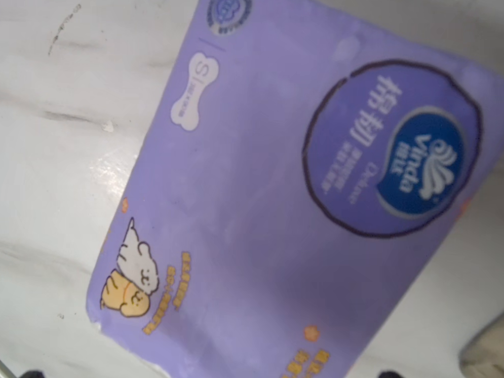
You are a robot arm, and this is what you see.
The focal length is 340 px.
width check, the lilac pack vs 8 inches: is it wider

No.

